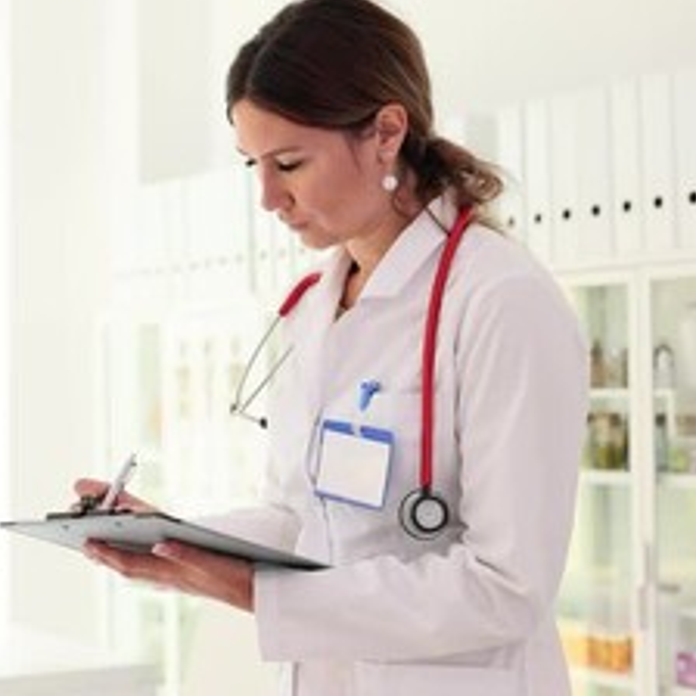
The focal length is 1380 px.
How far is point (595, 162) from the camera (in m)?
3.02
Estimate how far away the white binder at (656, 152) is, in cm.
288.9
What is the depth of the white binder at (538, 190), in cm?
315.8
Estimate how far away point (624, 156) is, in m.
2.96
